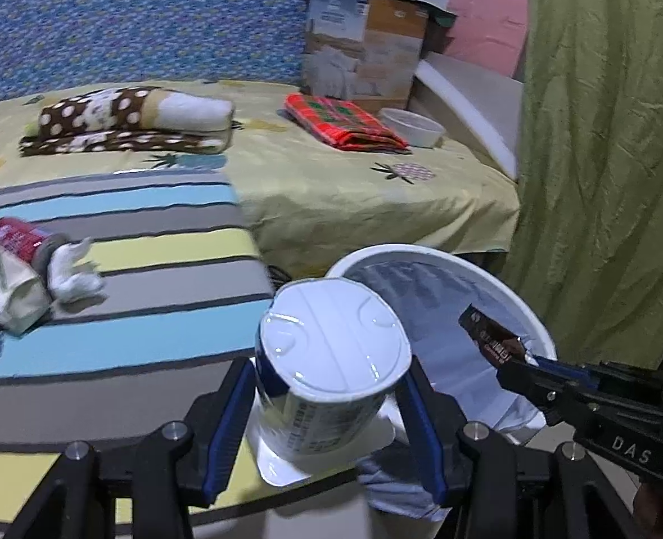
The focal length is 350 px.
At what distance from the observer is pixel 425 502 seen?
22.9cm

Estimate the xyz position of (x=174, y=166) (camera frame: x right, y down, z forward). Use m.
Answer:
(-0.295, -0.196, 0.588)

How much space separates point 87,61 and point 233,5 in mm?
614

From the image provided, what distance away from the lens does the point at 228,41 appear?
1.142m

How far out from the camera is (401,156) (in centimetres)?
93.3

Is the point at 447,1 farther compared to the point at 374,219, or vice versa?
the point at 447,1

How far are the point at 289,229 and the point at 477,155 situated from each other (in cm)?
80.7

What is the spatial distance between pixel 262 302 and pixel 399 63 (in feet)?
3.962

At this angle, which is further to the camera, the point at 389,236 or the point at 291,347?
the point at 389,236

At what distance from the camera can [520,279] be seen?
938 mm

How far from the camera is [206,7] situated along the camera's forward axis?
99.9 centimetres

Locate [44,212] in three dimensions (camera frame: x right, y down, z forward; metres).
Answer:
(-0.323, -0.066, 0.289)

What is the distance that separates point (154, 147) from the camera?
0.628m

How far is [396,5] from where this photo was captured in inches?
36.57

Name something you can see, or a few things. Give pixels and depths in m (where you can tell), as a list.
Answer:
- red packet (16, 237)
- white yogurt cup (328, 371): 0.093 m
- white trash bin (446, 258): 0.381 m
- crumpled paper bag (5, 281)
- green curtain (632, 112)

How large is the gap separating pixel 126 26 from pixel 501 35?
138.6 cm

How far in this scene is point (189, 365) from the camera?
0.210 m

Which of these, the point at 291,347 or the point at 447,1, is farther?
the point at 447,1
